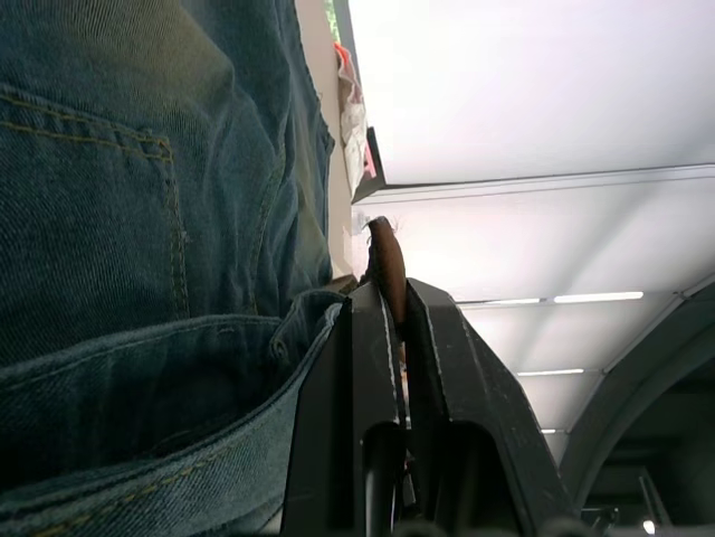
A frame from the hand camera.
[request] Quick one: depth of the spot at 149,122?
[reply] About 12.5 cm
[request] Under 6 cm from the camera, the spot at 133,219?
[reply] No
[request] Distance to the spot at 238,162 exceeds distance to the spot at 507,401 by how much?
[reply] About 11.4 cm
[request] Let me check the distance from the spot at 149,122 to the spot at 238,162.
[reply] About 5.5 cm
[request] depth from camera for the spot at 153,374
[reply] About 9.6 cm
[request] Is the spot at 18,324 out past 5 cm from the camera?
[reply] Yes
